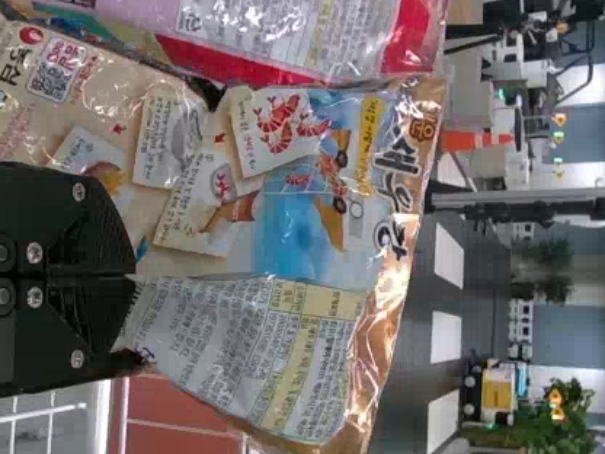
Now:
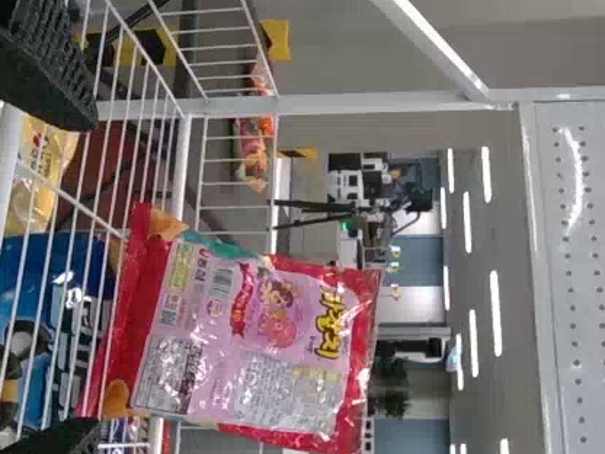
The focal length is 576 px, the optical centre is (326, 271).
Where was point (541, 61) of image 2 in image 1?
out of view
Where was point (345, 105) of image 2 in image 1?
out of view
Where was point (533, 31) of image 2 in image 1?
out of view
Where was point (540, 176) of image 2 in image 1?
out of view
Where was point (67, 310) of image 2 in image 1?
out of view
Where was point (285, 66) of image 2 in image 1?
out of view
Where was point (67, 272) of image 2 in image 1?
out of view
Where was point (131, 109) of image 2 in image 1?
out of view
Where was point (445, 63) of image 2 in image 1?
out of view
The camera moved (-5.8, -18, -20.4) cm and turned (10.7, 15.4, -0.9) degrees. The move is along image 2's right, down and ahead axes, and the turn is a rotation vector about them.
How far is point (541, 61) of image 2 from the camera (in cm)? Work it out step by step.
Match in image 1: out of view, so can't triangulate
Depth by eye ≈ 200.4 cm
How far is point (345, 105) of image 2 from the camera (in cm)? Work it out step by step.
Match in image 1: out of view, so can't triangulate
Depth by eye ≈ 57.7 cm
